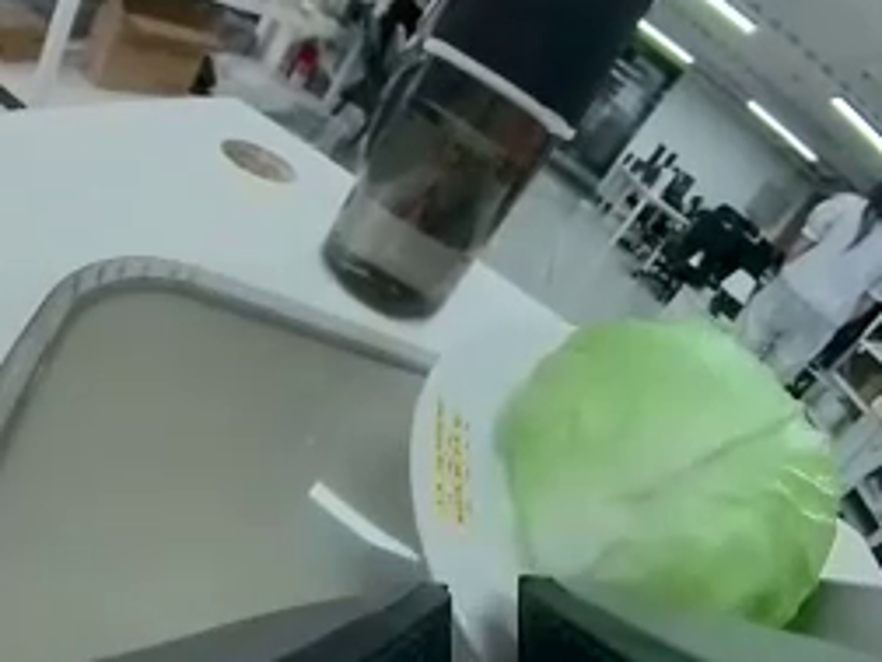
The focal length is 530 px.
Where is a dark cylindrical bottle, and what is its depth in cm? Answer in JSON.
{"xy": [533, 22], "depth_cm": 22.3}
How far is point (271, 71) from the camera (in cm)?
274.6
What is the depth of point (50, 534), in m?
0.106
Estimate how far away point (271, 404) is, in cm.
19.2
